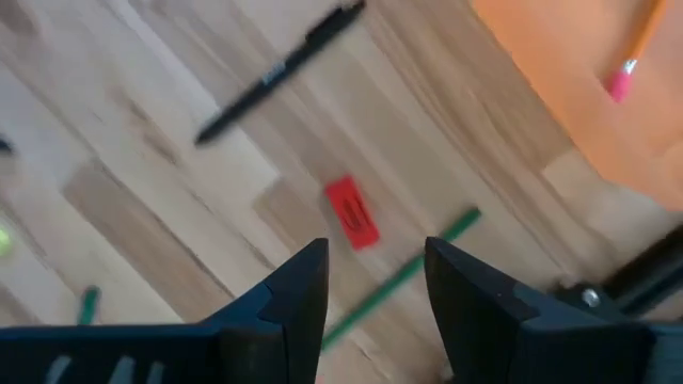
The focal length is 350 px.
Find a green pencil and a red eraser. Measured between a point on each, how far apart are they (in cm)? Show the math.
Green pencil: pixel (400, 280), depth ≈ 24.7 cm
Red eraser: pixel (352, 211), depth ≈ 23.9 cm
Gap in the image plane ≈ 6.0 cm
Depth gap = 24.7 - 23.9 = 0.8 cm
Straight-line distance = √(gap in the image plane² + depth gap²) = √(6.0² + 0.8²) = 6.1 cm
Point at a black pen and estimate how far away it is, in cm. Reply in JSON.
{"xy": [280, 73], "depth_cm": 22.9}
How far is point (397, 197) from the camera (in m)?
0.239
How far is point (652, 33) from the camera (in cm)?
21.4
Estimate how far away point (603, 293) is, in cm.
22.1
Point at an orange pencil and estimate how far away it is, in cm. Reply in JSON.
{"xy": [630, 48], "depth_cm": 21.7}
